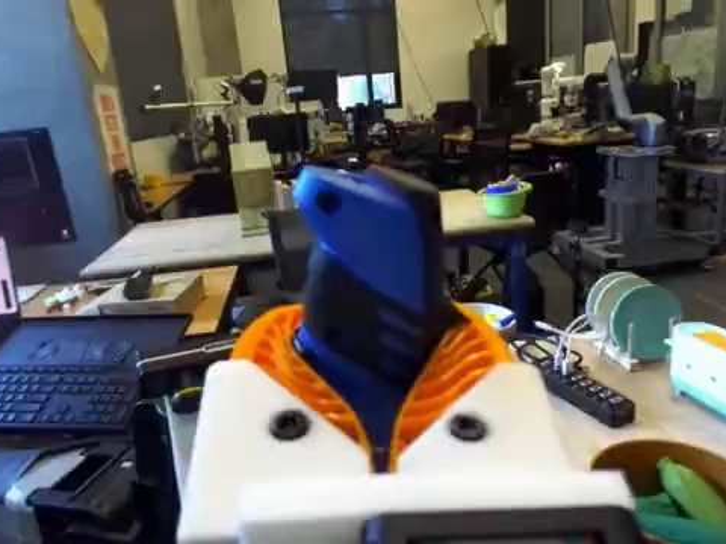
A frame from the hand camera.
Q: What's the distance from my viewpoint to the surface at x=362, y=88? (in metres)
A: That's 5.896m.
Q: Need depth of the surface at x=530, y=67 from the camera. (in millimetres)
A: About 5658mm from the camera.
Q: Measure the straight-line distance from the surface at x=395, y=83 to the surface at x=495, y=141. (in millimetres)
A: About 2421mm, straight-line.
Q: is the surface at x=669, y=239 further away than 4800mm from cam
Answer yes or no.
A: no
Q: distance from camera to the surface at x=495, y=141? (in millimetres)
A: Maybe 3885mm.
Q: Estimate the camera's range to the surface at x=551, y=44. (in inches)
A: Around 222.2in.
